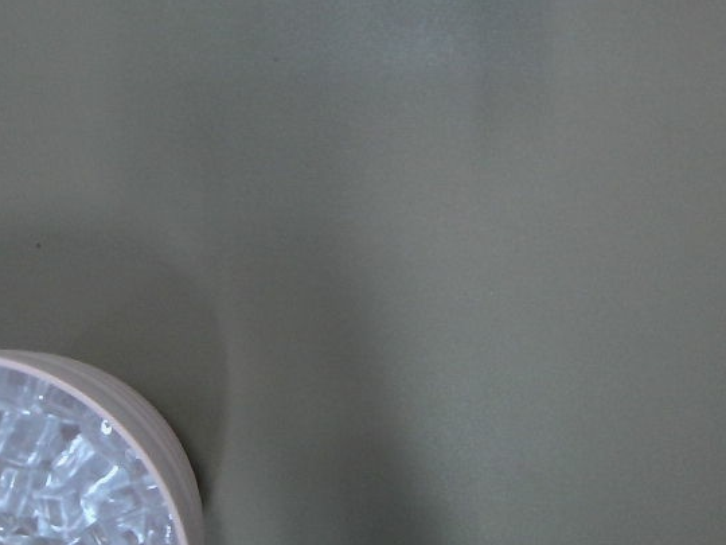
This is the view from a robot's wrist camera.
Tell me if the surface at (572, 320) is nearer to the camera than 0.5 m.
Yes
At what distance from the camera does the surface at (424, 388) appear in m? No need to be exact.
Roughly 0.35 m
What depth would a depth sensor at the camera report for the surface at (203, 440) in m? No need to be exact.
Roughly 0.36 m
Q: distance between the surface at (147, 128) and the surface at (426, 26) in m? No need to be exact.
Roughly 0.16 m
